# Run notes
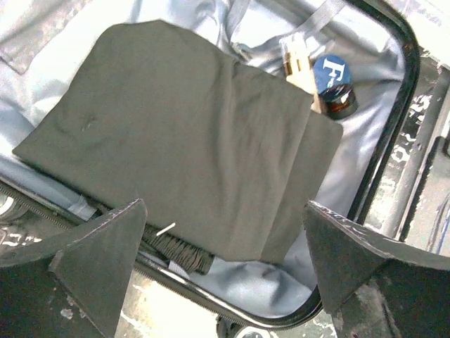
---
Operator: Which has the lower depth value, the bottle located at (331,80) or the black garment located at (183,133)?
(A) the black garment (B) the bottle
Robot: A
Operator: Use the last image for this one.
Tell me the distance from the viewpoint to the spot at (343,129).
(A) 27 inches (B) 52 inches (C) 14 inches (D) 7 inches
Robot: C
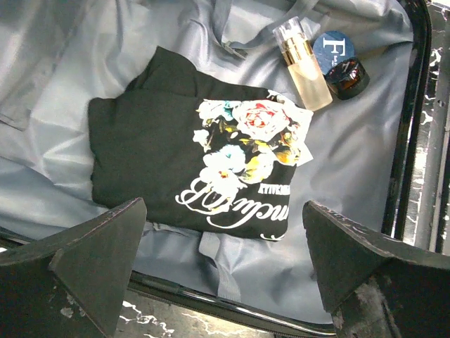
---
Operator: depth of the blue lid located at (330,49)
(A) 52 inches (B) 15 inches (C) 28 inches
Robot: B
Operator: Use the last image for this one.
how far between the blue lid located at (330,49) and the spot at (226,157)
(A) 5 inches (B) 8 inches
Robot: B
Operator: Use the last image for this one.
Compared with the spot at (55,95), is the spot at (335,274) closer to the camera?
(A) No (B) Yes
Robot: B
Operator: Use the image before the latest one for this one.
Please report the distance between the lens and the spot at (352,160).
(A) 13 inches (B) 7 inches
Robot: A
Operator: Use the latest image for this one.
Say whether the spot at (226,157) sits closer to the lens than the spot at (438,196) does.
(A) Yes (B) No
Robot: A
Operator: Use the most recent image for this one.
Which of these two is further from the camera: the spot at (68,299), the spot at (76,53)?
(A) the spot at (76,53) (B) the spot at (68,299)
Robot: A
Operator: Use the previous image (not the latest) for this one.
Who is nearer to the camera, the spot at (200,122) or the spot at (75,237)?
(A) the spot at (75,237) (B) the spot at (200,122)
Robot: A
